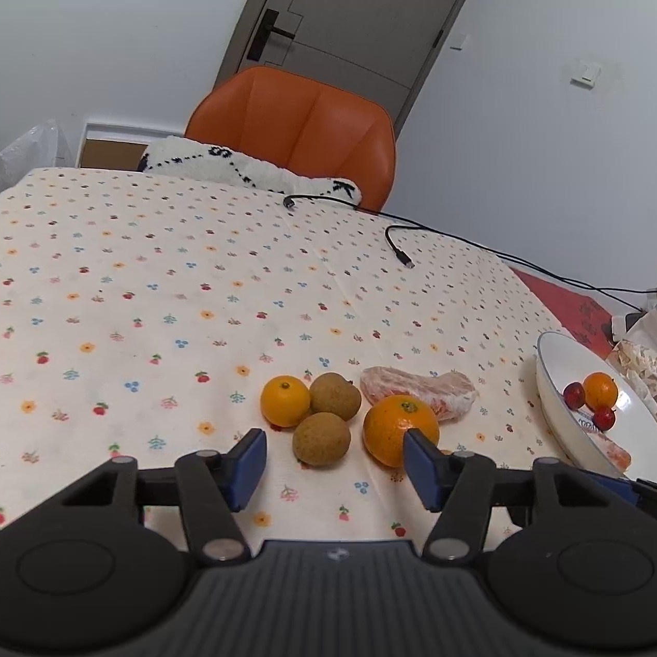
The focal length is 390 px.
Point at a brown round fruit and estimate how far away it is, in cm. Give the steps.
Pixel: (321, 439)
Edges: (294, 453), (347, 426)
Apparent size = sqrt((347 - 294)**2 + (453 - 426)**2) = 59 px
Physical size ~ 2.8 cm
Depth = focal length * physical size / apparent size = 390 * 2.8 / 59 = 18.5 cm
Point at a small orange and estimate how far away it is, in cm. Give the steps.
Pixel: (396, 414)
Edges: (366, 448), (430, 409)
Apparent size = sqrt((430 - 366)**2 + (448 - 409)**2) = 75 px
Physical size ~ 3.8 cm
Depth = focal length * physical size / apparent size = 390 * 3.8 / 75 = 19.8 cm
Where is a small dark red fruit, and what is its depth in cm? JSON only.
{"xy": [574, 393], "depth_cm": 30.7}
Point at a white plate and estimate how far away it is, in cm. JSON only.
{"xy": [563, 360], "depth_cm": 34.9}
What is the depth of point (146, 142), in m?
1.199
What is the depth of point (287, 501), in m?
0.159
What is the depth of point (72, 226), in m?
0.243
